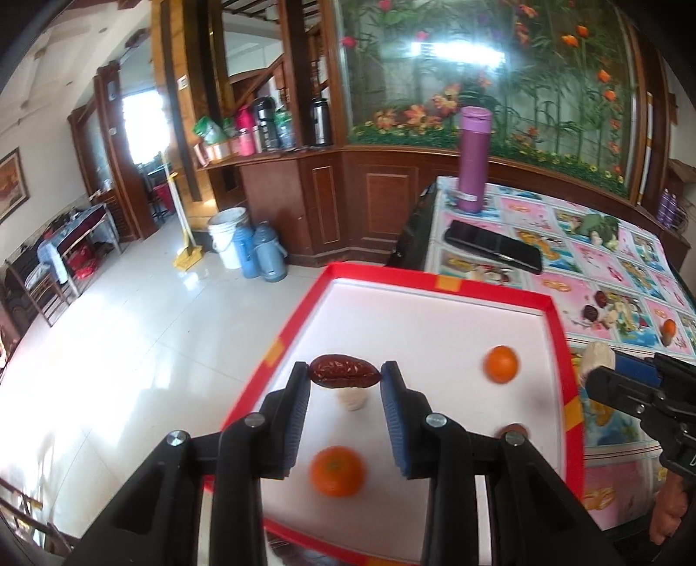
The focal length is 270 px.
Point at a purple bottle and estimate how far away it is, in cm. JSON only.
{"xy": [477, 120], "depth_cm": 36.3}
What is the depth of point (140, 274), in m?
1.967
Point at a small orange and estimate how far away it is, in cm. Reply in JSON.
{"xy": [337, 470], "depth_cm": 13.3}
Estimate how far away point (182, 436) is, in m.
0.066
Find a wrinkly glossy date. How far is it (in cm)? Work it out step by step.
Position in the image: (332, 370)
Opposite edges: (309, 371), (378, 371)
Apparent size = 378 - 309 = 69 px
True size: about 3.1 cm
Depth = focal length * true size / apparent size = 270 * 3.1 / 69 = 12.1 cm
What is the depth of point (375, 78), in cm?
103.2
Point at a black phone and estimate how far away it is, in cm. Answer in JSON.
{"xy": [477, 240], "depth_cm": 37.4}
